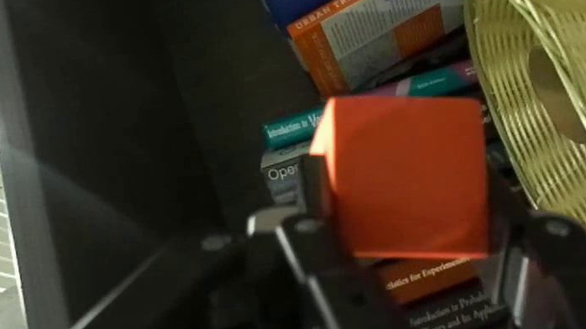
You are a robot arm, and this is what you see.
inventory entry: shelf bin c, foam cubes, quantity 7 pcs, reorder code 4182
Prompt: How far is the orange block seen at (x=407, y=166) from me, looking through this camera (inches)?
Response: roughly 5.9 inches

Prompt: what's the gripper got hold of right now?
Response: it's holding a bright orange-red block.

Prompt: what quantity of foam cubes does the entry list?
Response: 7 pcs

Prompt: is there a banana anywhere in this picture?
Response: no, there's no banana in view.

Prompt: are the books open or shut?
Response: they look shut

